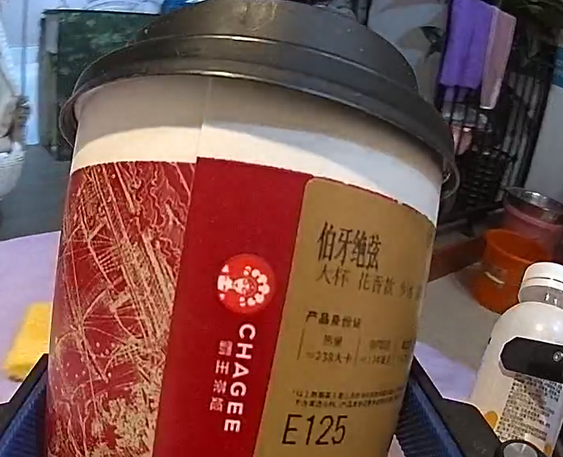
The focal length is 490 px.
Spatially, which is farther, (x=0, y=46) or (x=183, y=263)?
(x=0, y=46)

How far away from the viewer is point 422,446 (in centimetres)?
9.4

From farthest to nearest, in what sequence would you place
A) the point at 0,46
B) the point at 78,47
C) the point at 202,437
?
the point at 78,47
the point at 0,46
the point at 202,437

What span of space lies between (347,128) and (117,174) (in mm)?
39

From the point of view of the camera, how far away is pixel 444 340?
1557 mm

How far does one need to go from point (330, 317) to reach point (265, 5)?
0.185ft

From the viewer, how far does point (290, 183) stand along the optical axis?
0.075 meters

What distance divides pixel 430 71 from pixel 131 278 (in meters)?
2.843

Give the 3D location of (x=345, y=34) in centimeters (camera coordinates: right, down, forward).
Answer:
(1.3, -3.6, 8.6)

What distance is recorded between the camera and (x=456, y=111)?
1662mm

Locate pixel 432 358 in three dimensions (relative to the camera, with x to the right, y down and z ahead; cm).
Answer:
(14.0, 11.8, 42.2)

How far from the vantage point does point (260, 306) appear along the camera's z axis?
74mm

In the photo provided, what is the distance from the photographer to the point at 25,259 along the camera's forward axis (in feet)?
1.474

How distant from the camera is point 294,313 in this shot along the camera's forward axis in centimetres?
7.6

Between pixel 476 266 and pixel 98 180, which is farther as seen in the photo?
pixel 476 266

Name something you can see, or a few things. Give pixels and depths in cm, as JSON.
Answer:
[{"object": "bottle", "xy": [534, 317], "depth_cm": 24.2}, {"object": "tall red paper cup", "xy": [227, 378], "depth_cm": 7.3}]

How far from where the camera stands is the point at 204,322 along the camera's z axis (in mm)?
73

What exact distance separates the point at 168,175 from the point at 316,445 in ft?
0.169
